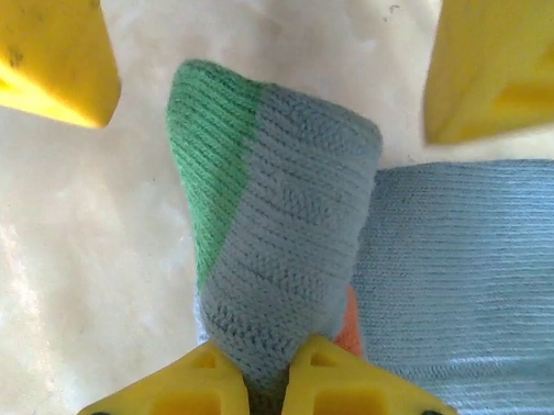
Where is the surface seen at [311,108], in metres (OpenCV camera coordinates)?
(0.007, -0.020, 0.087)

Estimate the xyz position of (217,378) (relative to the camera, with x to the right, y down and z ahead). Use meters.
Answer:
(-0.010, 0.029, 0.074)

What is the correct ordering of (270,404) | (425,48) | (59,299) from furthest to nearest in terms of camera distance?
(425,48)
(59,299)
(270,404)

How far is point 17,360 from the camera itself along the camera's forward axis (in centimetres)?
10.8

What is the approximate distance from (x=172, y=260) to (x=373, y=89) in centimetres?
8.2

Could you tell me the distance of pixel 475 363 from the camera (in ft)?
0.40

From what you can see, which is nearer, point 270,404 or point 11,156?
point 270,404

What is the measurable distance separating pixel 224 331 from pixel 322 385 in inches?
0.84

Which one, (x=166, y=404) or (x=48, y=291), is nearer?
(x=166, y=404)

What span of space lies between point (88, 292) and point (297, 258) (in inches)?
2.50

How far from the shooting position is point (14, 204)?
0.12 meters

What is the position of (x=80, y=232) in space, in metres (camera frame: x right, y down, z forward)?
(-0.055, 0.007, 0.118)

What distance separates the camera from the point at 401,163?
0.443ft

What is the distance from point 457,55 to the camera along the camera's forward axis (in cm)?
7.4

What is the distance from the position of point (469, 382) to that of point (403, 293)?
0.095 feet

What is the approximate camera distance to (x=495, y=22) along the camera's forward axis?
0.195 feet

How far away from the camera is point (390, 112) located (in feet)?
0.46

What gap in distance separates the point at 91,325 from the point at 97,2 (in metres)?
0.08

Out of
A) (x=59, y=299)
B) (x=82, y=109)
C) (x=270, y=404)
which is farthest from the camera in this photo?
(x=59, y=299)

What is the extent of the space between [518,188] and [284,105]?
85 millimetres

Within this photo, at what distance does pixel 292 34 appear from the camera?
14.1cm

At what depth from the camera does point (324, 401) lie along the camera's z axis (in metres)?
0.07

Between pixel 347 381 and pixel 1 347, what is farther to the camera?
pixel 1 347
